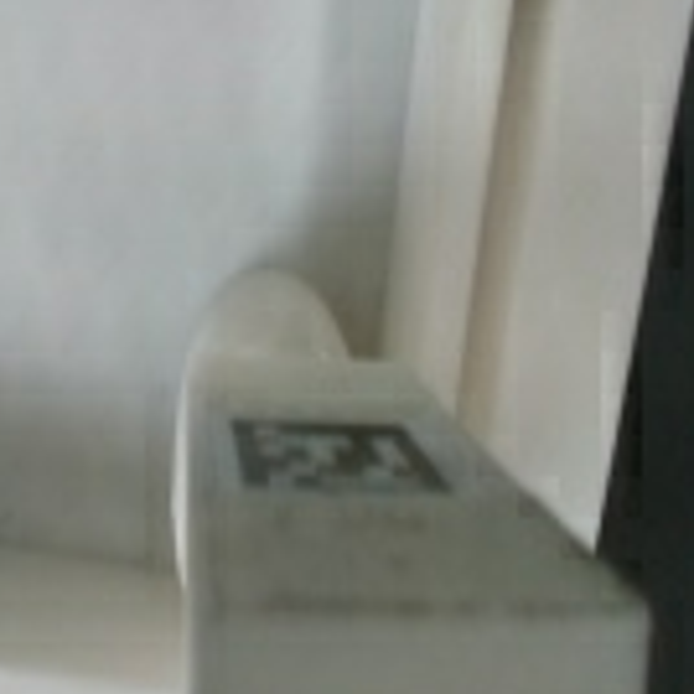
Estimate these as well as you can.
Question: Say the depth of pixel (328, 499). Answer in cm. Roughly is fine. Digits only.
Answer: 7

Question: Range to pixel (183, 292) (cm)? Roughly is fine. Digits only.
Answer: 14

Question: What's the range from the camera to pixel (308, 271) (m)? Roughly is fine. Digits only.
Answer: 0.15

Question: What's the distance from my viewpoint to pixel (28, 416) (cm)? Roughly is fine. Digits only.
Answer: 14

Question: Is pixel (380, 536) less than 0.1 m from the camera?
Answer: yep

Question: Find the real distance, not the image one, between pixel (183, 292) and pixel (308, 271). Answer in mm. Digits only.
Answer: 22

